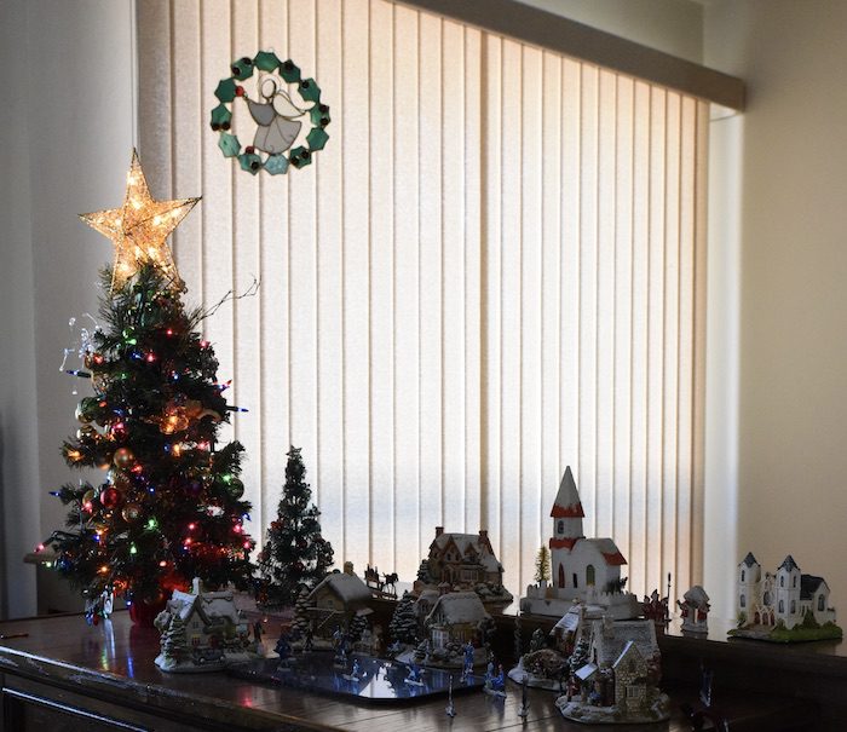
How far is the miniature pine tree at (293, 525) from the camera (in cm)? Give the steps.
Edges: (304, 461), (267, 596)
Physical size ≈ 30.7 cm
Apparent size = √((304 − 267)² + (596 − 461)²) = 140 px
Focal length ≈ 1220 px
Depth = focal length × physical size / apparent size = 1220 × 30.7 / 140 = 267.5 cm
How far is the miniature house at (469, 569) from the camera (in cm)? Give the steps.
Edges: (415, 589), (508, 590)
Physical size ≈ 19.5 cm
Apparent size = √((508 − 415)² + (590 − 589)²) = 93 px
Depth = focal length × physical size / apparent size = 1220 × 19.5 / 93 = 255.8 cm
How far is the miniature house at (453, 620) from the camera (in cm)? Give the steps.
Edges: (425, 619), (490, 619)
Physical size ≈ 11.7 cm
Apparent size = 490 − 425 = 65 px
Depth = focal length × physical size / apparent size = 1220 × 11.7 / 65 = 219.6 cm
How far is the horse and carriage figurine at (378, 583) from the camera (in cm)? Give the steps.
Edges: (364, 577), (396, 587)
Physical size ≈ 7.6 cm
Apparent size = √((396 − 364)² + (587 − 577)²) = 34 px
Depth = focal length × physical size / apparent size = 1220 × 7.6 / 34 = 272.7 cm
